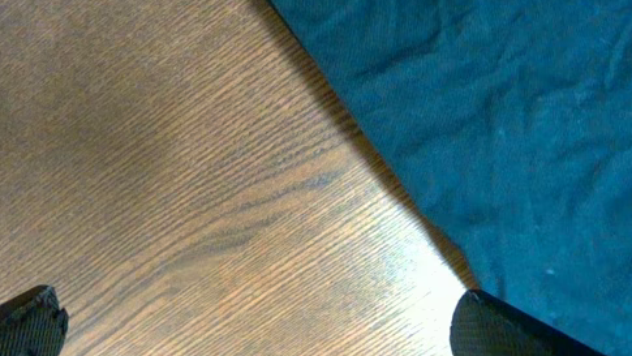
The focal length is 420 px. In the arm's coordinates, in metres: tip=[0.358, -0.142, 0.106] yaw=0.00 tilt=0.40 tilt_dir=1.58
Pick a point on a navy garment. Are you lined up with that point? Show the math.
Navy garment: pixel (485, 31)
Spot straight below the gripper: (258, 217)
Offset right in the picture ≈ 0.100 m
Offset up in the picture ≈ 0.086 m
Picture right, in the arm's axes = (cos(yaw), sin(yaw)) = (cos(0.00), sin(0.00)) = (1.000, 0.000)
Picture up, in the arm's axes = (-sin(yaw), cos(yaw)) = (0.000, 1.000)
Move = offset right · picture right + offset up · picture up = 0.100 · (1.000, 0.000) + 0.086 · (0.000, 1.000) = (0.100, 0.086) m
Target = tip + move = (0.358, -0.142) + (0.100, 0.086) = (0.458, -0.056) m
Length of the move = √(0.100² + 0.086²) = 0.132 m
Lined up (within 0.02 m)? 0.132 ≥ 0.02, so no
